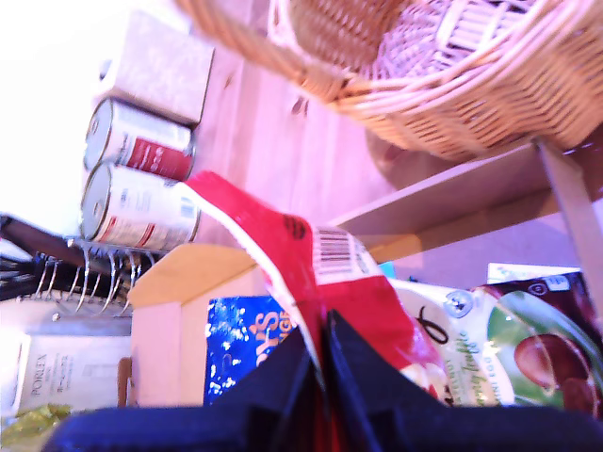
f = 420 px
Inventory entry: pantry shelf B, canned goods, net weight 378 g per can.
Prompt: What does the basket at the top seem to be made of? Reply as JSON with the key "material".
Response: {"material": "wicker"}

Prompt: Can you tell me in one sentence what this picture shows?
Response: A dark gripper holds a red and white package above an open cardboard box of packaged goods, on a wooden surface with a basket and two cans nearby.

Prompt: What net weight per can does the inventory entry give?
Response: 378 g per can

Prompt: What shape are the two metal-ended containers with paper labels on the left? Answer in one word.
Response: Cylindrical

Prompt: From the camera, how far is the white Porlex carton located at (47, 372) in cm? Format: JSON
Response: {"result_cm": 51.0}

Prompt: need distance point (516, 285) to the white Porlex carton located at (47, 372)
(Unit: cm) Format: JSON
Response: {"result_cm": 53.0}

